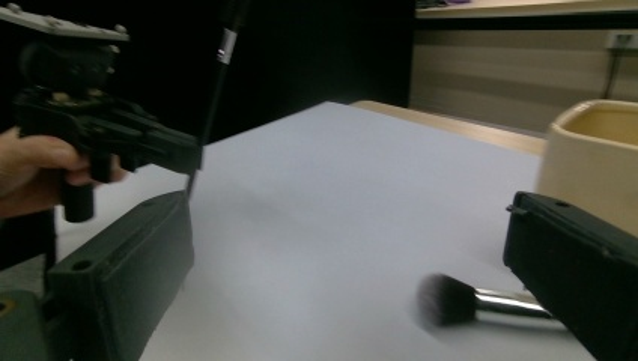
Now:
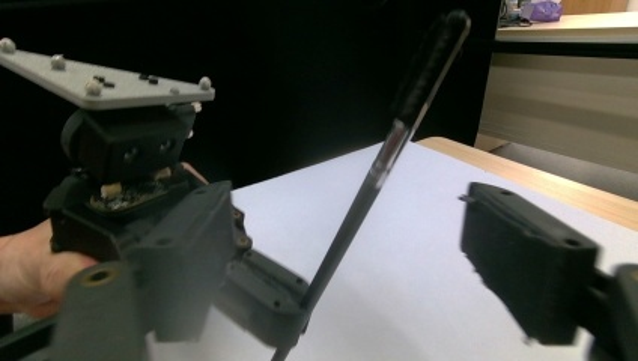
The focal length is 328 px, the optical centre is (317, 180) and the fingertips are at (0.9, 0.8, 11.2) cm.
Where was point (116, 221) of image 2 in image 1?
[70, 111]
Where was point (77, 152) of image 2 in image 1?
[37, 66]
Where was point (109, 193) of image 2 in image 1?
[60, 98]
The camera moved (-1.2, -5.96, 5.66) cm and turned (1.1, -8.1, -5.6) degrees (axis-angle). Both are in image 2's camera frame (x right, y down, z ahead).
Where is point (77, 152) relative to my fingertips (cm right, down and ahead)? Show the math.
In image 1: (37, 66)
Lens distortion: small
With the camera's turn undone = (37, 66) rotated by (-1.1, 8.1, 5.6) degrees = (121, 62)
Disparity in y = 62 − 152 = -90 px
Pixels from centre = 62 − 180 = -118 px
Depth = (focal length × move down − pixels from centre × move ahead) / disparity = (328 × (-5.96) − (-118) × 5.66) / (-90) = (-1954.88 − (-667.88)) / (-90) = -1287 / (-90) = 14.3 cm
Right of the camera = (x − centre x) × depth / focal length = (77 − 317) × 14.3 / 328 = -10.5 cm
Down from the camera = (y − centre y) × depth / focal length = (152 − 180) × 14.3 / 328 = -1.2 cm
Offset = (right, down, depth) − fingertips = (-10.5, -1.2, 14.3) − (0.9, 0.8, 11.2) = (-11.4, -2.0, 3.1) cm
If I closed now, would that point be between the fingertips? no
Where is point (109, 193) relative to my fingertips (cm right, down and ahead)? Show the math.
In image 1: (60, 98)
Lens distortion: small
With the camera's turn undone = (60, 98) rotated by (-1.1, 8.1, 5.6) degrees = (136, 91)
Disparity in y = 91 − 193 = -102 px
Pixels from centre = 91 − 180 = -89 px
Depth = (focal length × move down − pixels from centre × move ahead) / disparity = (328 × (-5.96) − (-89) × 5.66) / (-102) = (-1954.88 − (-503.74)) / (-102) = -1451.14 / (-102) = 14.2 cm
Right of the camera = (x − centre x) × depth / focal length = (109 − 317) × 14.2 / 328 = -9.0 cm
Down from the camera = (y − centre y) × depth / focal length = (193 − 180) × 14.2 / 328 = 0.6 cm
Offset = (right, down, depth) − fingertips = (-9.0, 0.6, 14.2) − (0.9, 0.8, 11.2) = (-9.9, -0.2, 3.0) cm
If I closed now, would that point be between the fingertips? no
